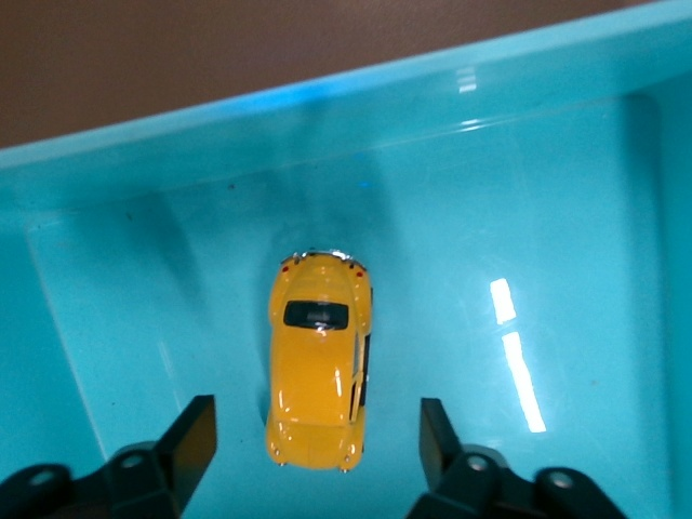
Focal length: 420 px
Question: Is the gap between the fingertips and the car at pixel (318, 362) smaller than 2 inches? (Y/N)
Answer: Y

